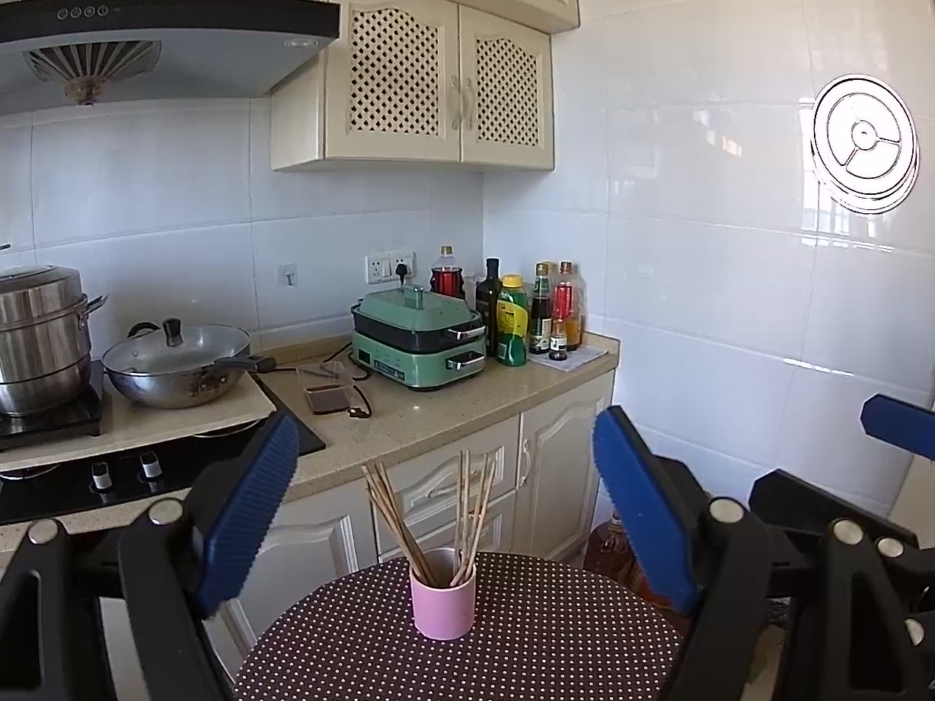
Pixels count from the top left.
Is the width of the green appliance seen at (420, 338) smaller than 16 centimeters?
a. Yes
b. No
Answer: b
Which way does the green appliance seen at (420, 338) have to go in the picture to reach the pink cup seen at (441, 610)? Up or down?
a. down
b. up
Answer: a
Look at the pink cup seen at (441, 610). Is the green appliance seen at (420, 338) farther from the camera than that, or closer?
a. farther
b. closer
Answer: a
